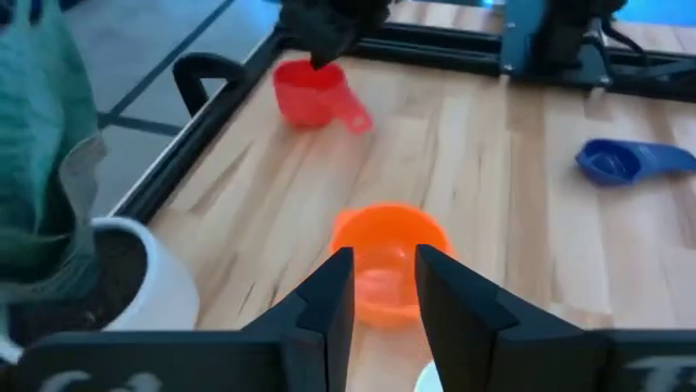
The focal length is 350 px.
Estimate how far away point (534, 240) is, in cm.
31.3
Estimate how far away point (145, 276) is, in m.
0.228
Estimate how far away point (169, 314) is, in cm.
24.2
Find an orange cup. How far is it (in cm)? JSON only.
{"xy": [383, 229], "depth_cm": 27.8}
